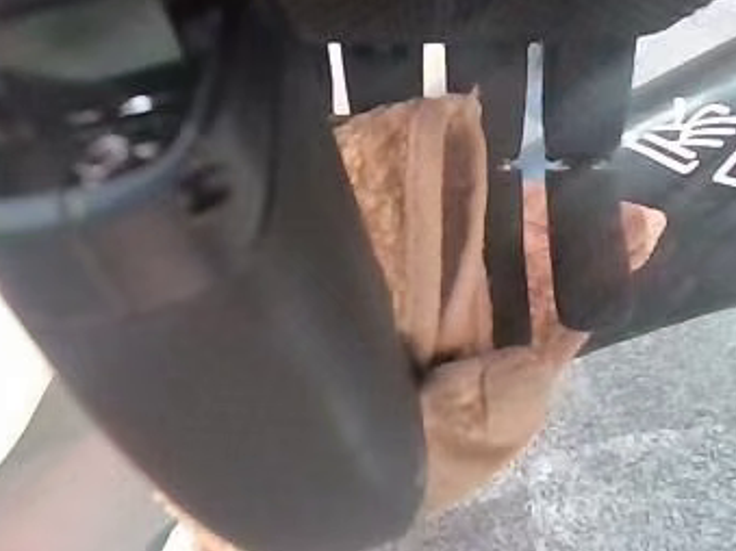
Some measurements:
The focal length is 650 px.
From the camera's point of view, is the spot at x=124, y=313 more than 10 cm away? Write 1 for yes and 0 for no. 0
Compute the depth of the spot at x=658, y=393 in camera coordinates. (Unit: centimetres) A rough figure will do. 48 cm or so.
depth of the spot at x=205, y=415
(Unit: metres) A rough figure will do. 0.07 m or so.
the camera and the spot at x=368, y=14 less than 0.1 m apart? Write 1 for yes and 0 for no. 1
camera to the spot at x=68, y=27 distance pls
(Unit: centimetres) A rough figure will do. I'd estimate 6 cm.
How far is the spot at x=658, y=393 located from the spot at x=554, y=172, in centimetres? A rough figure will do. roughly 44 cm
